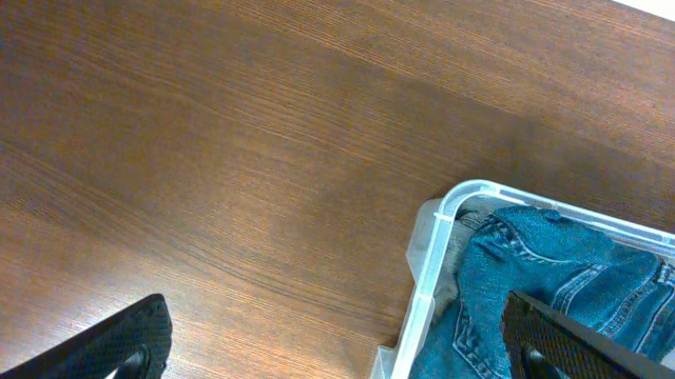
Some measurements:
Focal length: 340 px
- jaw tips to the jeans at (535, 253) forward along the tool axis: 123 millimeters.
- the jeans at (535, 253) lateral side vs the fingertips: Right.
